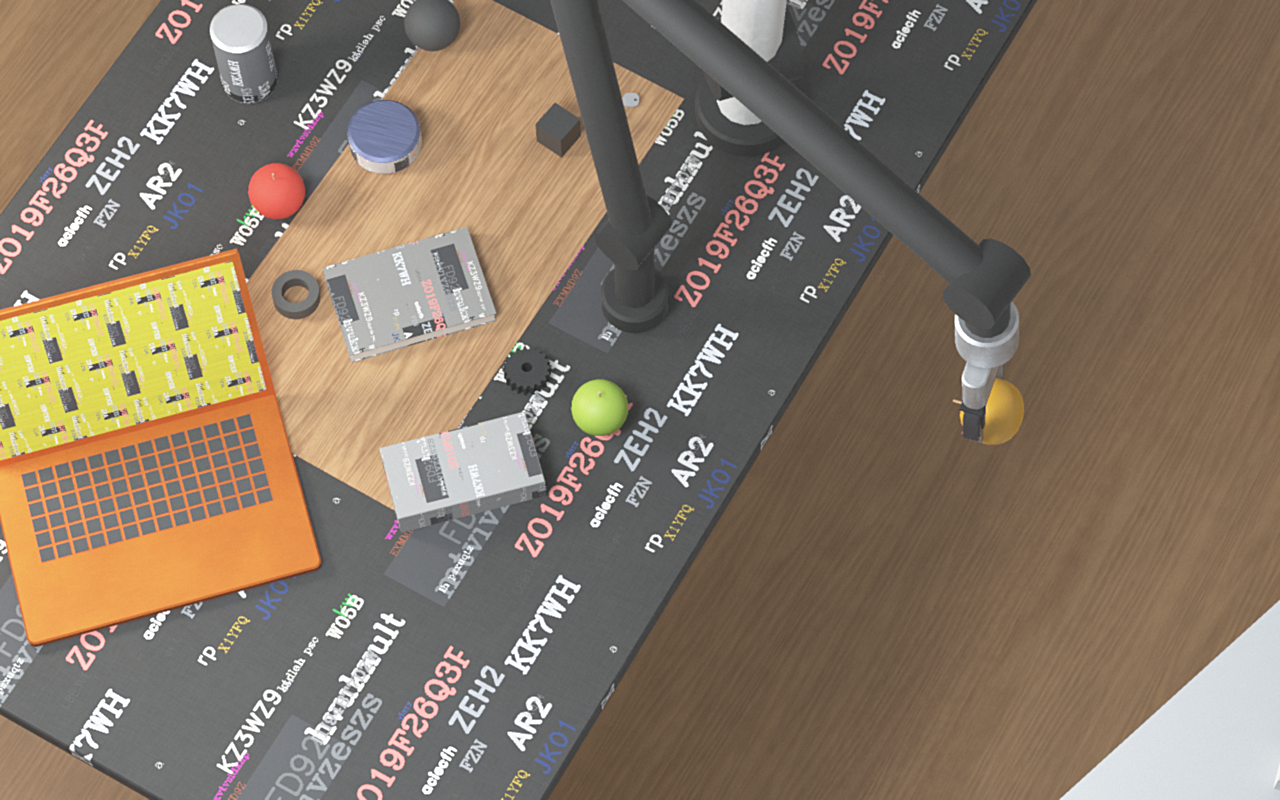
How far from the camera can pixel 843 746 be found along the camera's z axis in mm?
4283

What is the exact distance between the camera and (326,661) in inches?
138.25

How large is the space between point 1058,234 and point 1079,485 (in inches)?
15.51

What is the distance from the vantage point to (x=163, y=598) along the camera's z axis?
3531mm

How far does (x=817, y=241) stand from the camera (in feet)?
12.240

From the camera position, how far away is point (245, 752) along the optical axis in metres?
3.467

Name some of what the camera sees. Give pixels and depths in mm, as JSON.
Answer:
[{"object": "box", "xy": [463, 472], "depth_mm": 3563}, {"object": "can", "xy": [384, 136], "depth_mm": 3754}]

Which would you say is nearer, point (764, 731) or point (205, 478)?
point (205, 478)

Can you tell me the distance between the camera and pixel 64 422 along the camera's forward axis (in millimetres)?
3586

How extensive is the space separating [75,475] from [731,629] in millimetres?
1095

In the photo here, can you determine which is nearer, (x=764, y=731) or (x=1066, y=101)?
(x=764, y=731)

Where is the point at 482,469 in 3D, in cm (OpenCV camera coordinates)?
(-17.5, 7.7, 356.5)

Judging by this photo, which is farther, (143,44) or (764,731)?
(764,731)

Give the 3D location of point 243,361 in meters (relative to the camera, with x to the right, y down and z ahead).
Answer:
(-0.444, -0.043, 3.598)

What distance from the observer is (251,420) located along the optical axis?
3.622 m

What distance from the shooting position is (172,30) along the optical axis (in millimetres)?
3860

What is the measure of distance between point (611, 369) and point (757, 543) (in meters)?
0.807

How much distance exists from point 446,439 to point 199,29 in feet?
2.114
